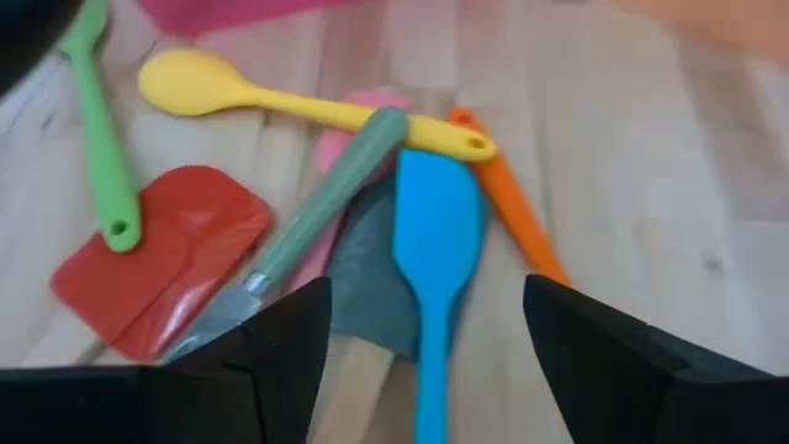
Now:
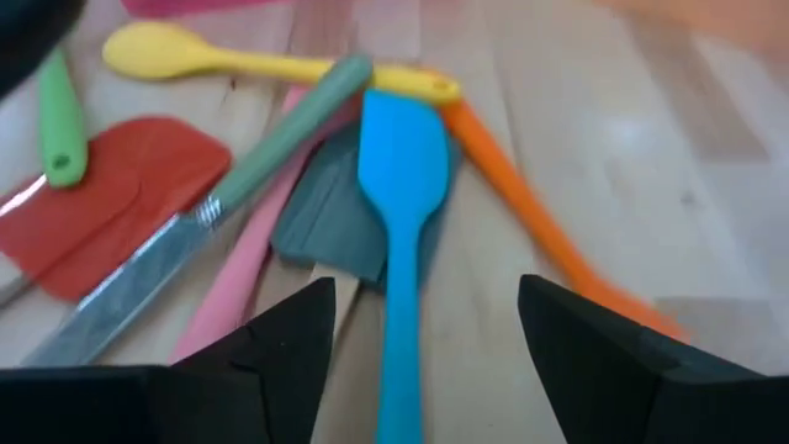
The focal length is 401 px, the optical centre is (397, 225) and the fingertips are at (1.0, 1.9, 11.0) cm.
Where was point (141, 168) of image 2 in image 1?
[188, 226]
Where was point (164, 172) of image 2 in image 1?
[210, 231]
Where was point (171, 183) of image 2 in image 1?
[217, 243]
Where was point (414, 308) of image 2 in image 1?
[444, 377]
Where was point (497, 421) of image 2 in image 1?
out of view
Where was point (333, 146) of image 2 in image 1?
[369, 195]
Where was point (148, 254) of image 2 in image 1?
[205, 321]
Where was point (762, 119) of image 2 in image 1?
out of view
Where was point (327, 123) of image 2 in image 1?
[363, 184]
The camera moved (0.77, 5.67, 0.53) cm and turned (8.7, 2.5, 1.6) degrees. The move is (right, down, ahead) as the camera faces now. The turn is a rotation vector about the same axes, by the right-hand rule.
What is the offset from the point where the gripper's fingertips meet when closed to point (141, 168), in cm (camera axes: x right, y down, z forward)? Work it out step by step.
In image 1: (188, 226)
Lens distortion: small
Corrected for the turn = (188, 226) rotated by (-8.7, -2.5, -1.6) degrees = (163, 295)
Parallax in y = 295 - 168 = 127 px
Pixels from centre = 295 - 225 = 70 px
Depth = (focal length * move down - pixels from centre * move ahead) / parallax = (401 * 5.67 - 70 * 0.53) / 127 = (2273.67 - 37.1) / 127 = 2236.57 / 127 = 17.6 cm
Right of the camera ~ -11.4 cm
Down from the camera ~ -2.6 cm
Offset = (right, down, depth) - fingertips = (-11.4, -2.6, 17.6) - (1.0, 1.9, 11.0) = (-12.4, -4.5, 6.6) cm
If I closed now, would that point be between the fingertips? no
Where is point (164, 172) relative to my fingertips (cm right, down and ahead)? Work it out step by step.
In image 1: (210, 231)
Lens distortion: small
Corrected for the turn = (210, 231) rotated by (-8.7, -2.5, -1.6) degrees = (186, 299)
Parallax in y = 299 - 172 = 127 px
Pixels from centre = 299 - 225 = 74 px
Depth = (focal length * move down - pixels from centre * move ahead) / parallax = (401 * 5.67 - 74 * 0.53) / 127 = (2273.67 - 39.22) / 127 = 2234.45 / 127 = 17.6 cm
Right of the camera = (x - centre x) * depth / focal length = (164 - 397) * 17.6 / 401 = -10.2 cm
Down from the camera = (y - centre y) * depth / focal length = (172 - 225) * 17.6 / 401 = -2.3 cm
Offset = (right, down, depth) - fingertips = (-10.2, -2.3, 17.6) - (1.0, 1.9, 11.0) = (-11.2, -4.2, 6.6) cm
If I closed now, would that point be between the fingertips? no
